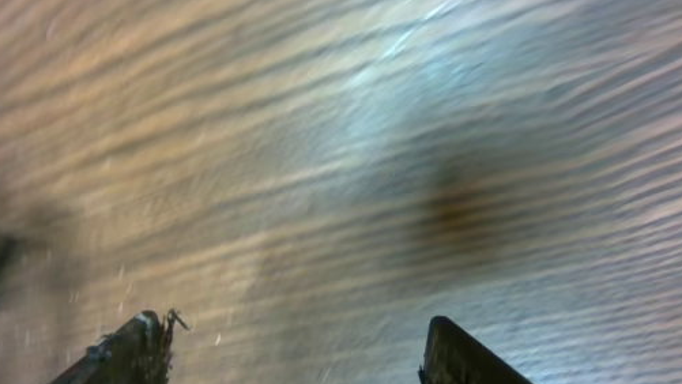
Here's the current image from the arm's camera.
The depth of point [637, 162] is 12.2 cm.
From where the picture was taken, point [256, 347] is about 15.4 cm away.
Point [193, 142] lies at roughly 14.9 cm from the camera.
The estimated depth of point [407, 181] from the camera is 13.6 cm.
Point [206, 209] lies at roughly 15.1 cm from the camera.
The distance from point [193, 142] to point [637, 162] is 13.2 cm.
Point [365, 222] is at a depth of 14.0 cm.
